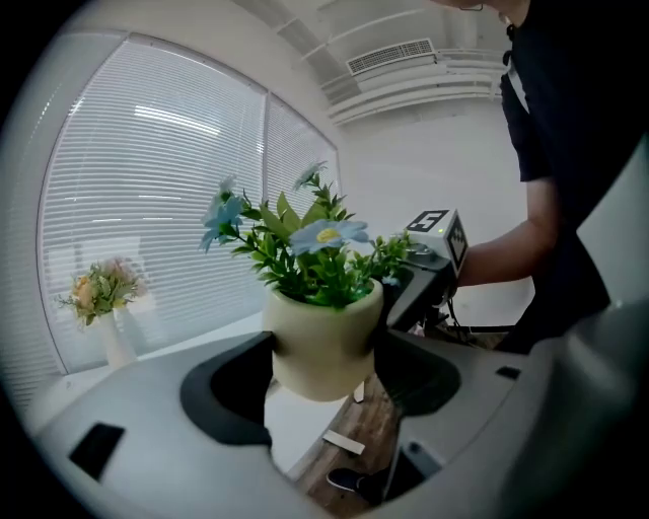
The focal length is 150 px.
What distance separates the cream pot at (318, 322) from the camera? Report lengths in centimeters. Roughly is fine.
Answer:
7 centimeters
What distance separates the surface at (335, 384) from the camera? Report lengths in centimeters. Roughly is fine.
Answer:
8 centimeters
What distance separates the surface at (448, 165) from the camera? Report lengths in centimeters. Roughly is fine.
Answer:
121 centimeters
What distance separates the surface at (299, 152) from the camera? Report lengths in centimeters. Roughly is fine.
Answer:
108 centimeters
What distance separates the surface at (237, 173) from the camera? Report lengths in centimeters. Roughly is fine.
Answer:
68 centimeters
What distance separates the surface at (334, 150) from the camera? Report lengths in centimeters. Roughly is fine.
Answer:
156 centimeters
